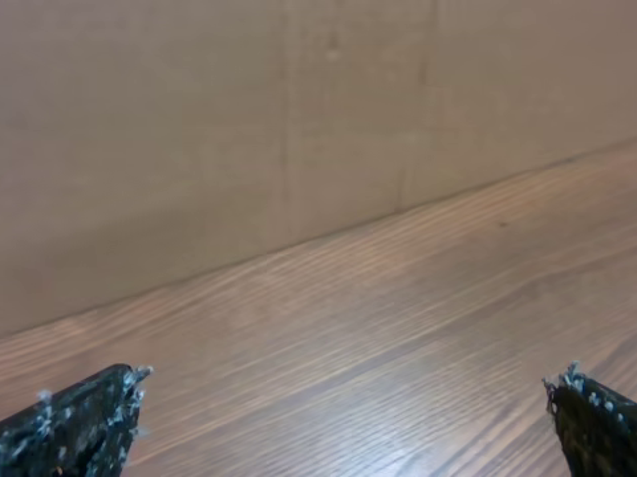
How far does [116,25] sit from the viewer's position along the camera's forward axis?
0.289 m

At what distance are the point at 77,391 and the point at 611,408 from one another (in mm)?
96

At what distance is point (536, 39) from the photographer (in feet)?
1.429

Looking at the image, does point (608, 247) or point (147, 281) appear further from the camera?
point (608, 247)

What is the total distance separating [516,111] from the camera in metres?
0.504

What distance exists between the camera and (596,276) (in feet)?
1.581

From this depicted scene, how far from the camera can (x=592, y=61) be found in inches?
19.48

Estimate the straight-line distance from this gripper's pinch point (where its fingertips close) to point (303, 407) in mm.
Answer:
317

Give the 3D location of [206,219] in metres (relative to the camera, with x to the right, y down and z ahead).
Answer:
(-0.109, -0.019, 0.434)

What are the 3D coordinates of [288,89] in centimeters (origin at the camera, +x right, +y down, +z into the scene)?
(-2.5, -12.7, 36.9)

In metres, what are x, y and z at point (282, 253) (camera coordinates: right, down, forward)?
(-0.041, 0.018, 0.505)

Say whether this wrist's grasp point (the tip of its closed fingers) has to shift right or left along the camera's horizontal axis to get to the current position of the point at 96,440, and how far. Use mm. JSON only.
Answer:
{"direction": "left", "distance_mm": 49}

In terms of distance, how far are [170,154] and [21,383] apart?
0.818 feet

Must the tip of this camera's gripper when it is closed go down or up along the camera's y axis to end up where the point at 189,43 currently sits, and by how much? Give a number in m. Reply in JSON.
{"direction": "up", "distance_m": 0.173}

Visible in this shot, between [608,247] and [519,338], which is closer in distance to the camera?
[519,338]

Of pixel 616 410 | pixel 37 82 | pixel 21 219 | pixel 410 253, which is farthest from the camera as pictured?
pixel 410 253

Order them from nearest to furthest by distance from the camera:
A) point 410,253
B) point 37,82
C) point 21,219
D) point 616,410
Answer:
point 616,410 < point 37,82 < point 21,219 < point 410,253

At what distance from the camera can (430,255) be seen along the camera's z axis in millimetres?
504

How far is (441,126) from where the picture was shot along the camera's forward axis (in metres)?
0.472

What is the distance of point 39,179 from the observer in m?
0.342

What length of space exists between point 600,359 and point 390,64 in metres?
0.359

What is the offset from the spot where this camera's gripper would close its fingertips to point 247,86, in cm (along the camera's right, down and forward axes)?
(-6.4, -15.7, 25.9)

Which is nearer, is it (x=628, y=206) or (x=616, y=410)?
(x=616, y=410)

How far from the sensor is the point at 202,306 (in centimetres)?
45.8

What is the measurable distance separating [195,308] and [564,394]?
1.351ft

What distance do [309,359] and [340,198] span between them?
0.181m

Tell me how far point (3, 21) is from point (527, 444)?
491 millimetres
